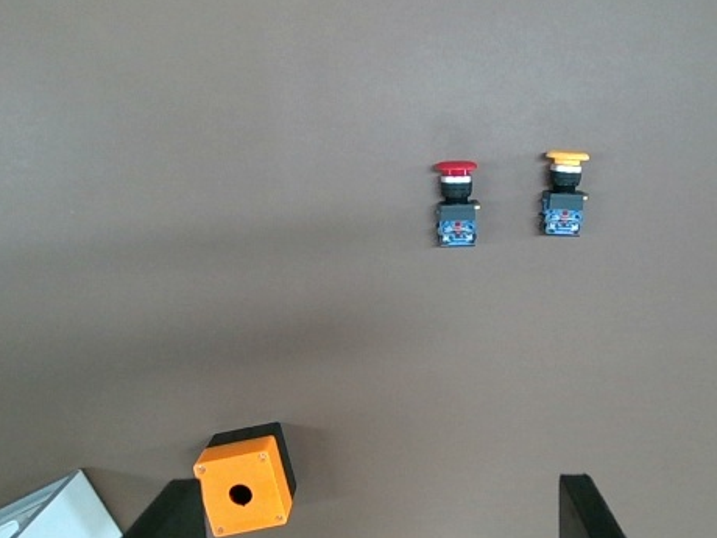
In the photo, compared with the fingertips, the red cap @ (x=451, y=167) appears higher.
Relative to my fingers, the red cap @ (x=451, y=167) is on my right.
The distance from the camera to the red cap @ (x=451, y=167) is 54.9cm.
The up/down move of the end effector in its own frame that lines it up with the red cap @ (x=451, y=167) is 10.5cm up.
